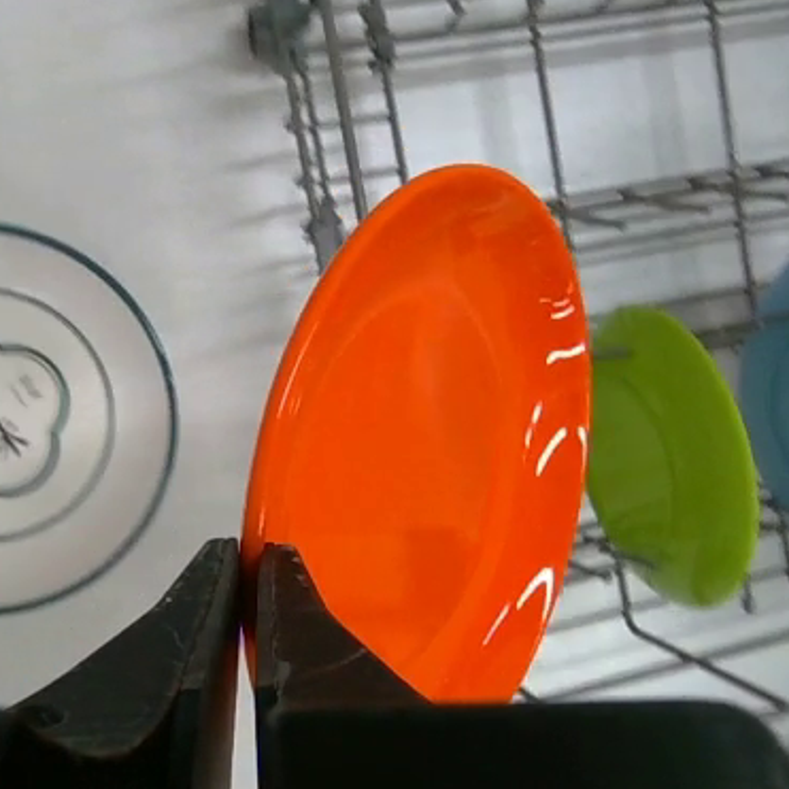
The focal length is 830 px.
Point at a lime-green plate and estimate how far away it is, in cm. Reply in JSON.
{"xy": [668, 477], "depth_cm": 37.3}
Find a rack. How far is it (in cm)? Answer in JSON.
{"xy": [702, 105], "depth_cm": 50.0}
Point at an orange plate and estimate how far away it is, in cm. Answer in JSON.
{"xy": [417, 468], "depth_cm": 20.5}
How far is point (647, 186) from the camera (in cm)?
49.8
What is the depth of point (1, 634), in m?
0.460
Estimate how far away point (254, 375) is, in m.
0.471
